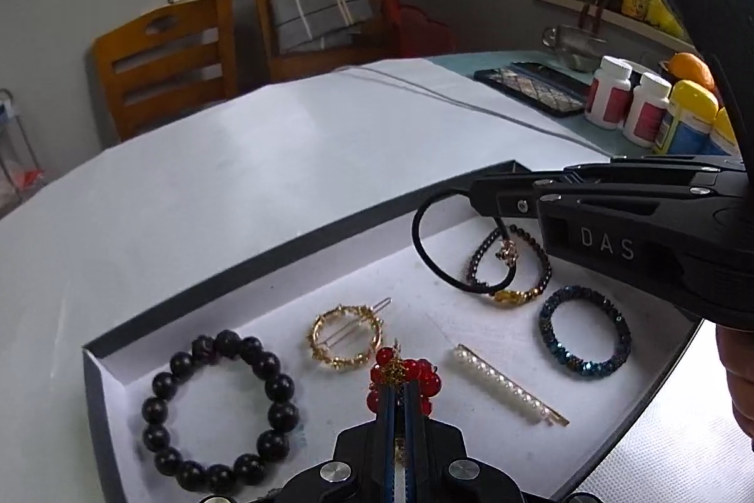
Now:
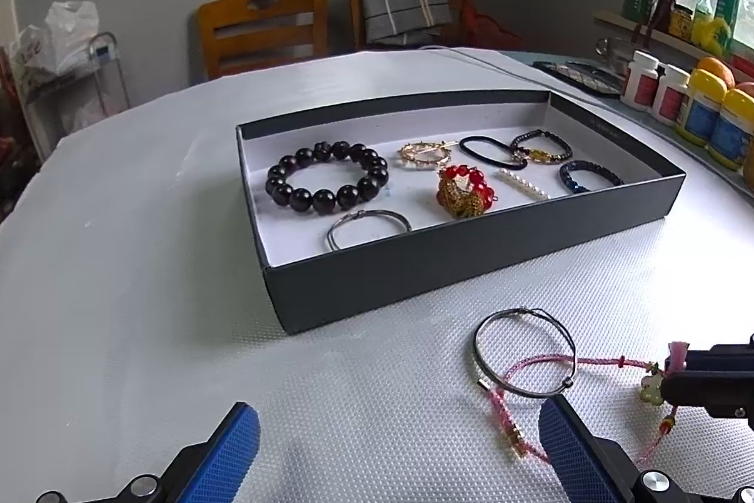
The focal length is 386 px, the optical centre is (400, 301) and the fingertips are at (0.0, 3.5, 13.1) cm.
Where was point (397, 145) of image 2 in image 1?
[305, 317]
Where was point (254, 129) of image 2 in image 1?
[104, 339]
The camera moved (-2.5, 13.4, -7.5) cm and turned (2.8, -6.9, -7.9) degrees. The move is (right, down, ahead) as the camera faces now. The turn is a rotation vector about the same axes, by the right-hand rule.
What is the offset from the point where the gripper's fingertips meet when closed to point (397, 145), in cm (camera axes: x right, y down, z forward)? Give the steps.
Same point in image 1: (305, 317)
Lens distortion: small
Corrected for the turn = (305, 317) rotated by (-2.8, 6.9, 7.9) degrees = (350, 326)
Shift in y = 326 - 145 = 181 px
Pixels from centre = 326 - 301 = 25 px
Depth = (focal length * move down - pixels from centre * move ahead) / shift = (386 * 13.4 - 25 * (-7.5)) / 181 = (5172.4 - (-187.5)) / 181 = 5359.9 / 181 = 29.6 cm
Right of the camera ~ -0.3 cm
Down from the camera ~ -12.7 cm
From the fingertips = (right, down, depth) - fingertips = (-0.3, -12.7, 29.6) - (0.0, 3.5, 13.1) = (-0.3, -16.2, 16.5) cm
Is that point where the fingertips would close? no
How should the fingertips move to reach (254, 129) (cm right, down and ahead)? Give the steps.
Same point in image 1: (104, 339)
Lens distortion: too large to triangulate
Depth ~ 24.4 cm
Right of the camera ~ -10.6 cm
Down from the camera ~ -12.3 cm
From the fingertips = (right, down, depth) - fingertips = (-10.6, -12.3, 24.4) - (0.0, 3.5, 13.1) = (-10.6, -15.8, 11.3) cm
Is that point where the fingertips would close? no
